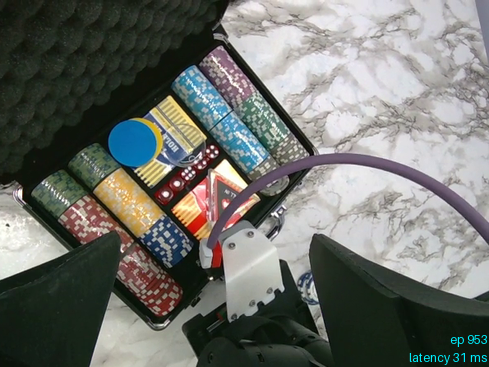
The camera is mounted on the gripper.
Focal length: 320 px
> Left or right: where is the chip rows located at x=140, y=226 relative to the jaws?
Left
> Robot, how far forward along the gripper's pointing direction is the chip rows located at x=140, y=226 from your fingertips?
~11.2 centimetres
